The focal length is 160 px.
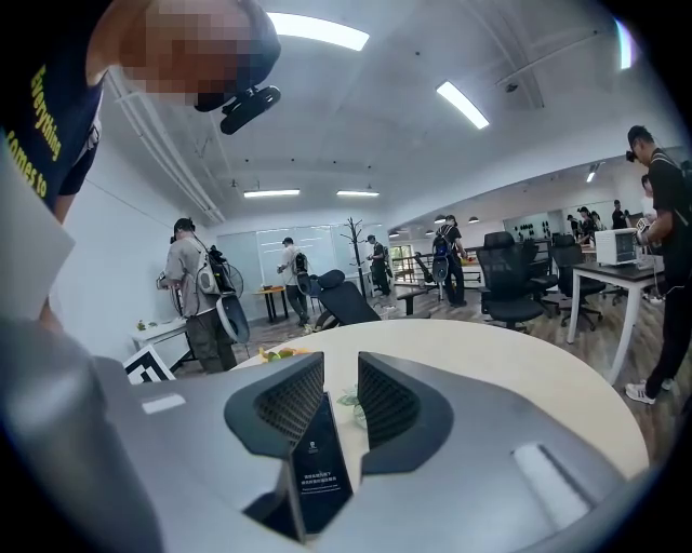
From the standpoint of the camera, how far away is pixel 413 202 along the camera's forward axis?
4.418m

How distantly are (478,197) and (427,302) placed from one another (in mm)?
2685

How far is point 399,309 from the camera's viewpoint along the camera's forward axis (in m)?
3.085

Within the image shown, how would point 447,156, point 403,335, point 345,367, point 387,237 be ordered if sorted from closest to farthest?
point 345,367 < point 403,335 < point 447,156 < point 387,237

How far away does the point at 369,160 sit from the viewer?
376.6 cm

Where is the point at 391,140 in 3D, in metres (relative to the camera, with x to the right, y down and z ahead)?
(1.069, -3.039, 3.055)

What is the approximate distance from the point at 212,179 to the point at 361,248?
4.375 metres

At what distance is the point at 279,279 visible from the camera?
14.047 feet

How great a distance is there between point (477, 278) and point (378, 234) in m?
3.270

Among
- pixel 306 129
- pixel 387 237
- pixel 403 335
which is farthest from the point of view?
pixel 387 237

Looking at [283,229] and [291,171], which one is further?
[283,229]

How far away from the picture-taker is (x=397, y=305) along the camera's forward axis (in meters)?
3.428

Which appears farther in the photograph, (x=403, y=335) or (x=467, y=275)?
(x=467, y=275)

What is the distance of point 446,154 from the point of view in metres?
3.106

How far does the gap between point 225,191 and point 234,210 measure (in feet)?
1.875

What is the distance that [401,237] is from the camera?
5633 mm

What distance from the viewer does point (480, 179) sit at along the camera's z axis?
2639 mm

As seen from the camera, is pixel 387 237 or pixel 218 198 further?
pixel 387 237

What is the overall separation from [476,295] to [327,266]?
3834 mm

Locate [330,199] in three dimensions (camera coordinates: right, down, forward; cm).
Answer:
(-46.3, -233.3, 484.1)

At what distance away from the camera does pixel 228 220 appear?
3.807m

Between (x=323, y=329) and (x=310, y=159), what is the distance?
12.783 feet

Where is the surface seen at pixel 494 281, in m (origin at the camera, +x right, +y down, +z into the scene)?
(1.519, 0.078, 1.320)
